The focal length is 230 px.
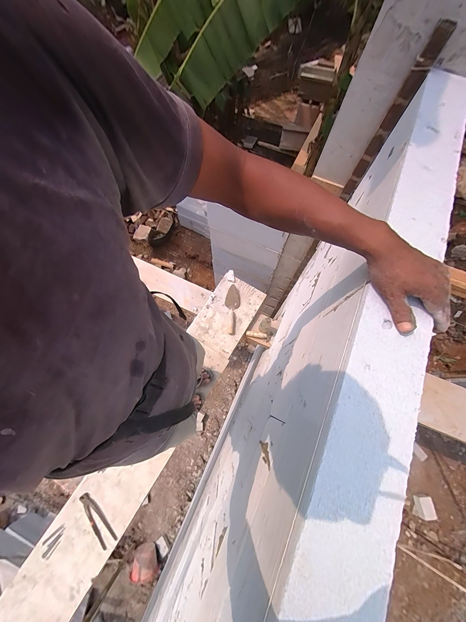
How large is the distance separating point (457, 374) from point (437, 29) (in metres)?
2.381

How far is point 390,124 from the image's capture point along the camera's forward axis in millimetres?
660

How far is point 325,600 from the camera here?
0.770 feet

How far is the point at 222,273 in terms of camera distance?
2056mm

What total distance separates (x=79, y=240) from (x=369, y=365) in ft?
1.156

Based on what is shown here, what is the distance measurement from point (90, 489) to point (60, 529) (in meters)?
0.223

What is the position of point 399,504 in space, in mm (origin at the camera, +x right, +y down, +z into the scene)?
(186, 217, 263)

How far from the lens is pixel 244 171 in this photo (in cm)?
31.8

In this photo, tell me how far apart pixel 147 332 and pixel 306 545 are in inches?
11.48

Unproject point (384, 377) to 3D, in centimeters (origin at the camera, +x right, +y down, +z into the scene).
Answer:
(20.0, 8.8, 31.1)

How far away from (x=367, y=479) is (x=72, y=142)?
1.412 ft

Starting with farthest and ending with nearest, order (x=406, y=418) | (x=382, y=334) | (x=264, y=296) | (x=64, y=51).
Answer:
(x=264, y=296) → (x=382, y=334) → (x=406, y=418) → (x=64, y=51)

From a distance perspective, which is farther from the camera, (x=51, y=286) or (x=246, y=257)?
(x=246, y=257)

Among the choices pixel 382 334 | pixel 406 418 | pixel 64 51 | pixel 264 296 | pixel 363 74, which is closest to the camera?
pixel 64 51

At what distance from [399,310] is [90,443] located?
42.8 centimetres

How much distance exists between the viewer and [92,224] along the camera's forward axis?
19.1cm

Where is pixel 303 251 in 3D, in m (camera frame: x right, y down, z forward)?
(0.396, -0.333, 1.314)

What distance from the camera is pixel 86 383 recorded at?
22.0cm

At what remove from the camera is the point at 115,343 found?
0.239 meters

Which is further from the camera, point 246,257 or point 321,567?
point 246,257

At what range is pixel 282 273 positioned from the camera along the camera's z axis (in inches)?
65.70

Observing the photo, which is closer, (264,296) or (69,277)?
(69,277)

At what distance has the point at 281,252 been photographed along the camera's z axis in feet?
4.739
